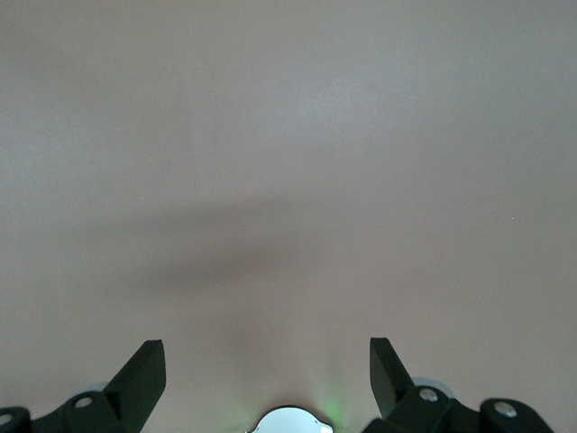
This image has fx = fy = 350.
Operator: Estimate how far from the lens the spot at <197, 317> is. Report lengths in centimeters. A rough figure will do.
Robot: The camera is 70cm from the spot at <197, 317>.
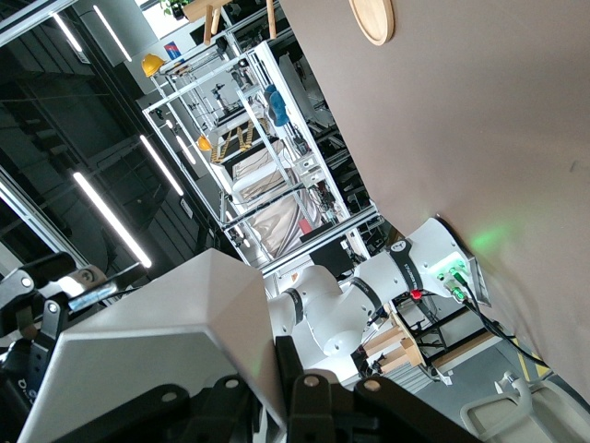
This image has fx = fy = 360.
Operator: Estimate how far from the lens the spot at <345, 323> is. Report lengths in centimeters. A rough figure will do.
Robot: The camera is 84cm from the spot at <345, 323>.
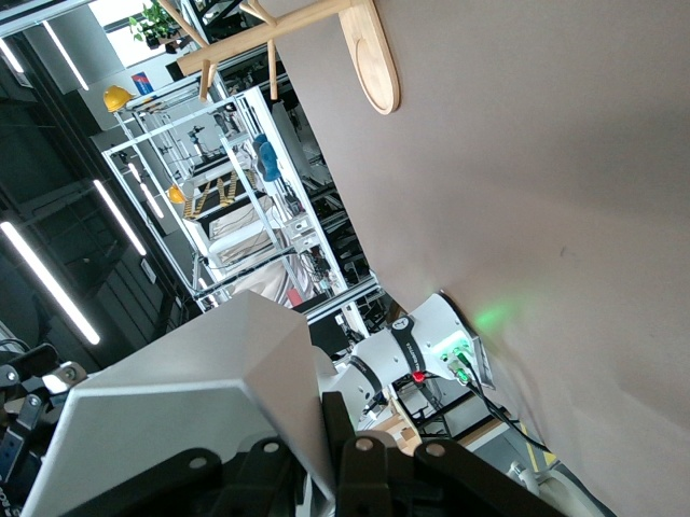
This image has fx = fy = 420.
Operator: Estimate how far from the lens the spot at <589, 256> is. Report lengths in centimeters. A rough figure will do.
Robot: The camera is 45cm from the spot at <589, 256>.
